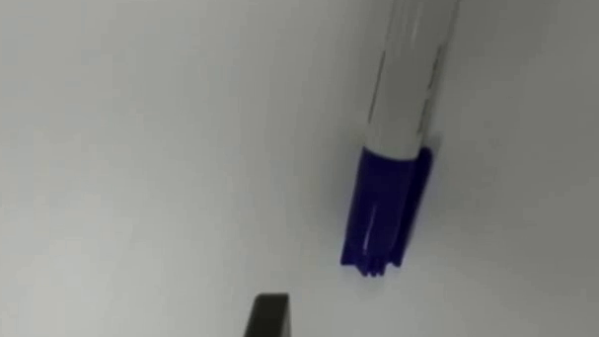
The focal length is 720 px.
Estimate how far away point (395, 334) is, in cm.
24.2
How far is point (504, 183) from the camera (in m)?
0.216
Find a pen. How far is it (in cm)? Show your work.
Position in the image: (410, 73)
Endpoints: (379, 65), (440, 78)
Size in pixels = √((440 - 379)² + (78 - 65)²) = 62 px
Actual size ≈ 1.7 cm
Depth = focal length · actual size / size in pixels = 720 · 1.7 / 62 = 19.7 cm
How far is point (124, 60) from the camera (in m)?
0.198
